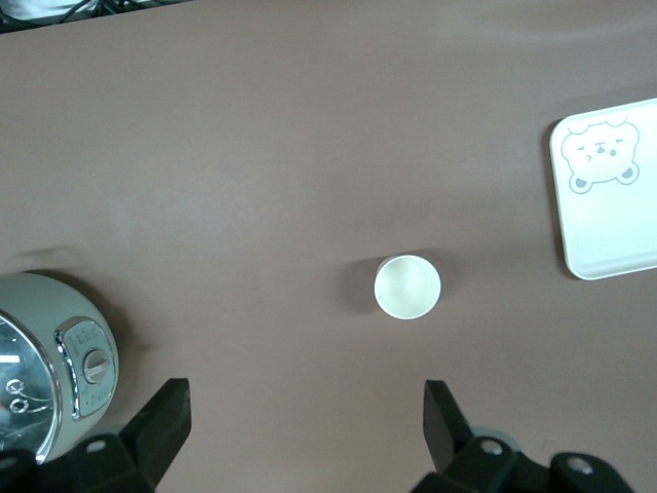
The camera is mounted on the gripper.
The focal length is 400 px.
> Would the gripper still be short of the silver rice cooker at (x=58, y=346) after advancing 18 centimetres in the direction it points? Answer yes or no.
yes
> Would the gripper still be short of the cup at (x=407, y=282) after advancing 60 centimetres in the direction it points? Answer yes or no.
no
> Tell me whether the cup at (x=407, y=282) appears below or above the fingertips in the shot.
above
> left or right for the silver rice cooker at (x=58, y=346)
left
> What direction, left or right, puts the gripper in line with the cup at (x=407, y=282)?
right
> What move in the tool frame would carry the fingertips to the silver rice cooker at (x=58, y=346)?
left 30.0 centimetres, down 7.1 centimetres and forward 27.6 centimetres
